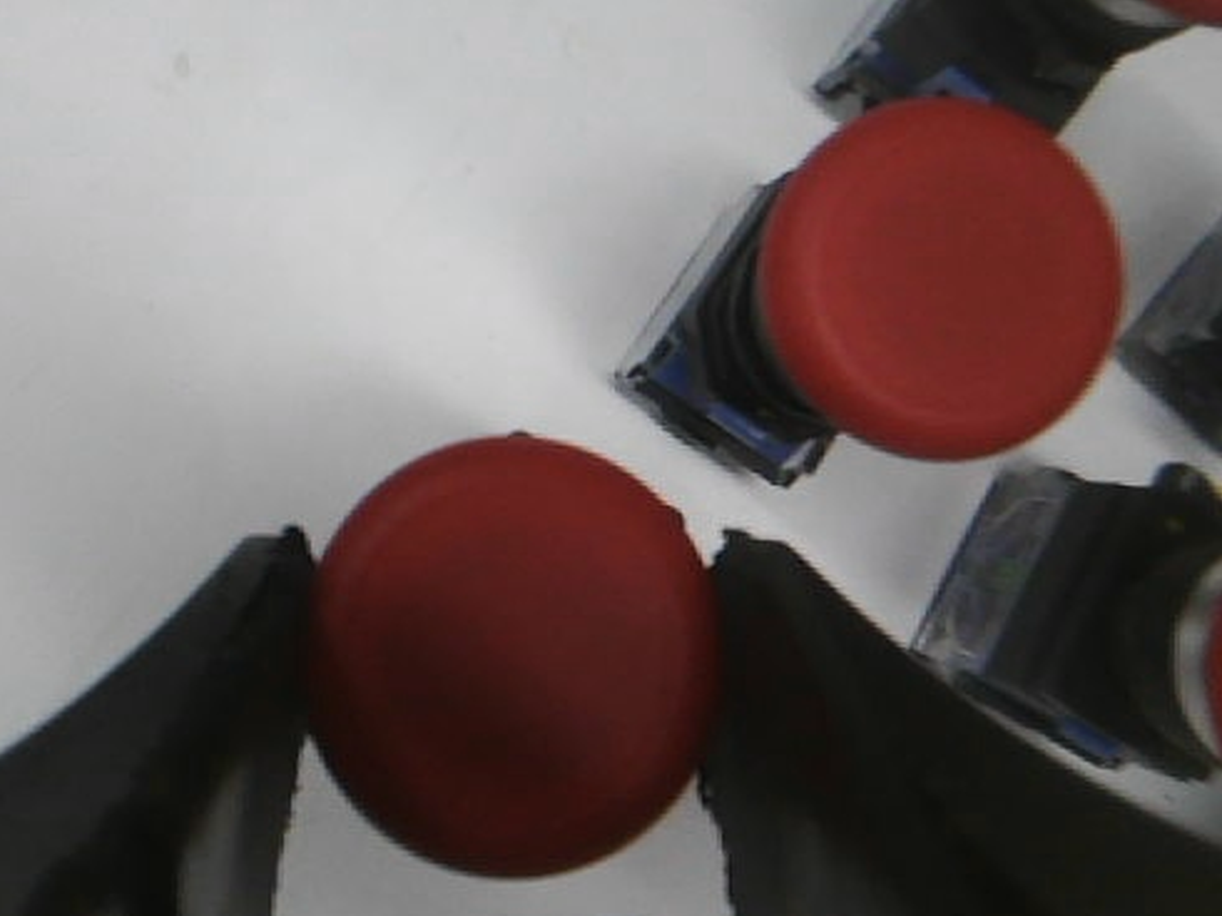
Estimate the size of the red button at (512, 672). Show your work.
Real size ≈ 4.1 cm
Opposite edges: (512, 436), (512, 874)
Size in the image = 874 - 436 = 438 px
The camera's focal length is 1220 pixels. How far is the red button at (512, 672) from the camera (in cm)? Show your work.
Distance = focal length · real size / size in the image = 1220 · 4.1 / 438 = 11.4 cm
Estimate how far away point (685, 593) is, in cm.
11.9
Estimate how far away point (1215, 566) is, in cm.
14.2
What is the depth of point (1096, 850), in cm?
6.9
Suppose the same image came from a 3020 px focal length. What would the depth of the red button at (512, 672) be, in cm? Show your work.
Distance = focal length · real size / size in the image = 3020 · 4.1 / 438 = 28.3 cm
